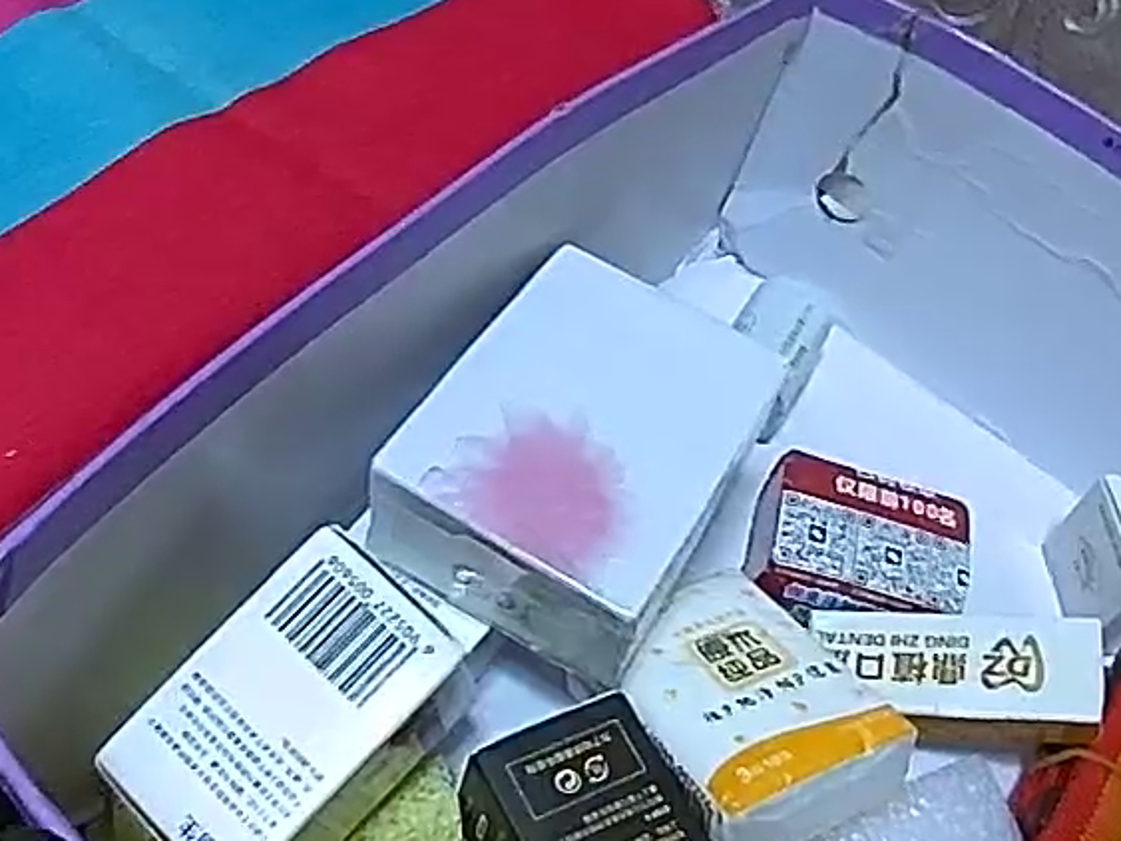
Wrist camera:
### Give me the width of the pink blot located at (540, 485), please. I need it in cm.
3.8 cm

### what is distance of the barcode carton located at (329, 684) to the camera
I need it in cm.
22.9 cm

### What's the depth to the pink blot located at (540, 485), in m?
0.266 m

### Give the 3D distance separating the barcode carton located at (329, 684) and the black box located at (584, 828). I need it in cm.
6.5 cm

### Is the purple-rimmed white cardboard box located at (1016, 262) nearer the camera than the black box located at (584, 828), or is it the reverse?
The black box

